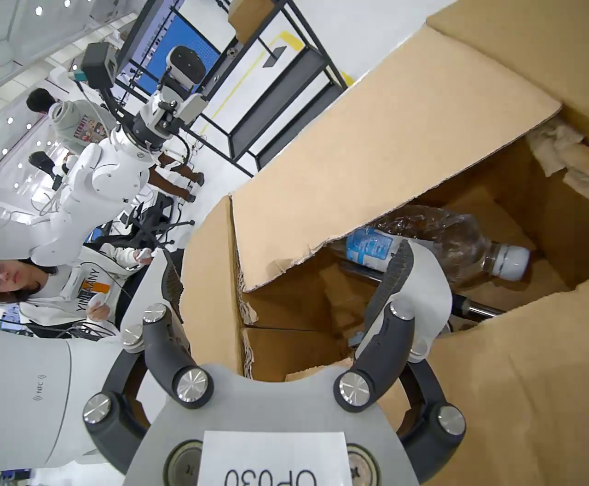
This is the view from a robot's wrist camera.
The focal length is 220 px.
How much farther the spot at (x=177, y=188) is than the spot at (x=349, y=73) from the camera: 1.05 m.
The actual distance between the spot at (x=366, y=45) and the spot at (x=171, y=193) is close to 2.26 m.
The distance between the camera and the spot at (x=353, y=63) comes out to 1.45 m.
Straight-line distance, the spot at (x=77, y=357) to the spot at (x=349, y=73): 1.93 m.
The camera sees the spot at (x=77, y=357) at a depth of 0.40 m.
